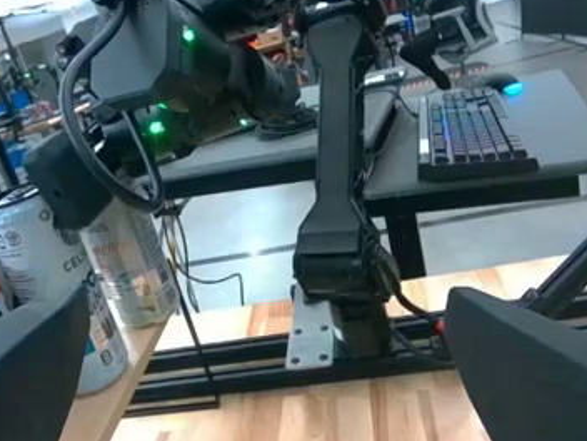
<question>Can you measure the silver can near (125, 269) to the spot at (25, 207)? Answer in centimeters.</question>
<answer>The distance separating the silver can near (125, 269) and the spot at (25, 207) is roughly 11.4 centimeters.</answer>
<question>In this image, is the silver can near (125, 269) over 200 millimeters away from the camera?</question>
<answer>Yes</answer>
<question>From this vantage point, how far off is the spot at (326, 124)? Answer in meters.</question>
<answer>In camera coordinates, the spot at (326, 124) has a depth of 0.547 meters.</answer>
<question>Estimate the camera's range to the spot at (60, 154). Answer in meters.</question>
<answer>In camera coordinates, the spot at (60, 154) has a depth of 0.330 meters.</answer>
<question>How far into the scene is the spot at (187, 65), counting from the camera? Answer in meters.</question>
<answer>Looking through the camera, the spot at (187, 65) is about 0.283 meters away.</answer>
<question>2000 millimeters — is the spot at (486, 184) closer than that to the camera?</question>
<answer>Yes</answer>
